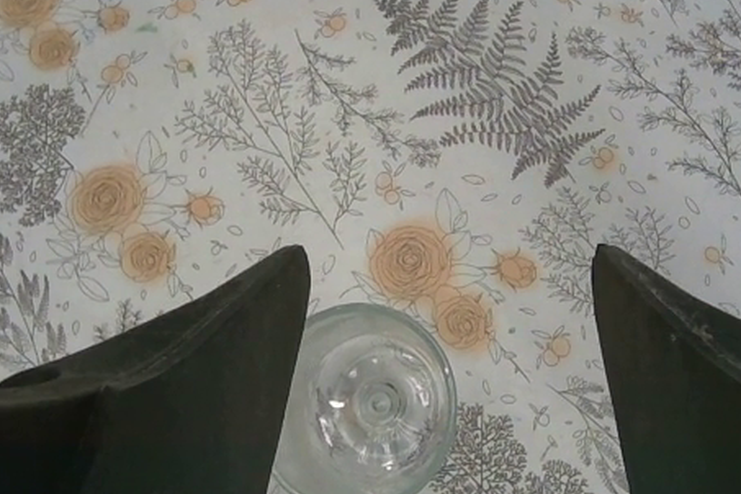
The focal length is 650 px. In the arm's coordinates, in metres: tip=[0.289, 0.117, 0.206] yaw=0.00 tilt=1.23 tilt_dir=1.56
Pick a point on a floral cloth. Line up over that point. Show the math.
Floral cloth: at (234, 33)
Going straight down, the gripper lands at: (444, 348)
Error right in the picture ≈ -0.127 m
Error up in the picture ≈ 0.182 m
Picture right, in the arm's axes = (cos(yaw), sin(yaw)) = (cos(0.00), sin(0.00)) = (1.000, 0.000)
Picture up, in the arm's axes = (-sin(yaw), cos(yaw)) = (0.000, 1.000)
Move = error right · picture right + error up · picture up = -0.127 · (1.000, 0.000) + 0.182 · (0.000, 1.000) = (-0.127, 0.182) m
Target = tip + move = (0.289, 0.117) + (-0.127, 0.182) = (0.162, 0.299) m
Distance to move = √((-0.127)² + 0.182²) = 0.222 m
Lined up already (within 0.02 m)? 0.222 ≥ 0.02, so no
